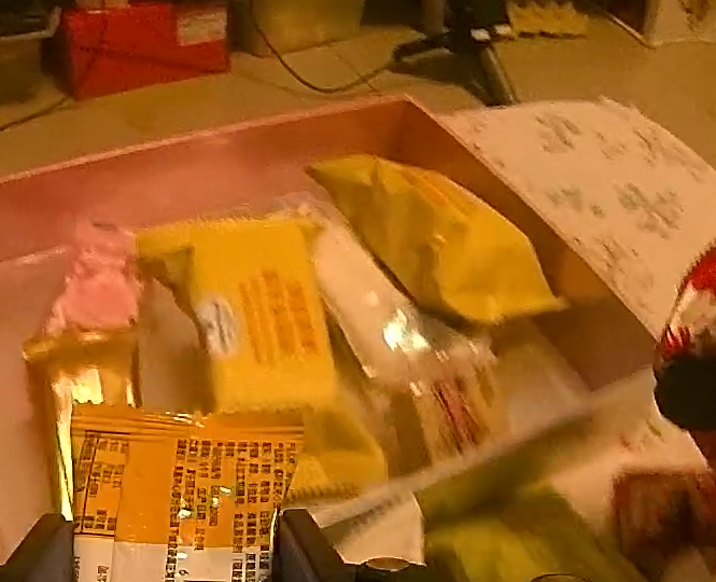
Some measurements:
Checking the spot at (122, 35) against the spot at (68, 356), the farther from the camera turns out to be the spot at (122, 35).
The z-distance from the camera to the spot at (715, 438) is 19 centimetres.
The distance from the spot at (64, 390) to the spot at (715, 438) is 20 centimetres.
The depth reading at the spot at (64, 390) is 25 centimetres.
